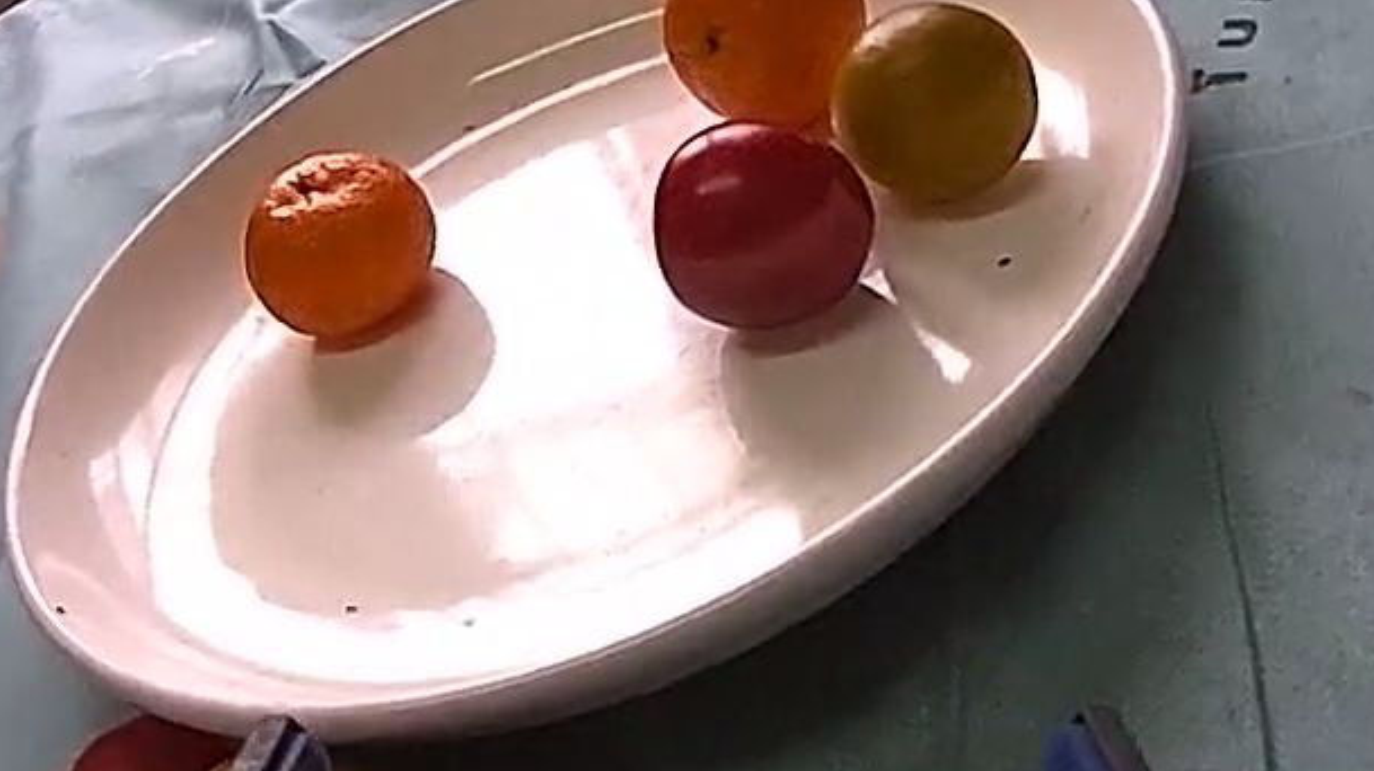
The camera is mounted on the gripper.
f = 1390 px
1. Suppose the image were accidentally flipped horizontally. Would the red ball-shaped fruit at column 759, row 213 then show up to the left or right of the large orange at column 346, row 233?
Left
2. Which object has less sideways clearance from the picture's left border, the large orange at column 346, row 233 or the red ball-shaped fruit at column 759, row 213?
The large orange
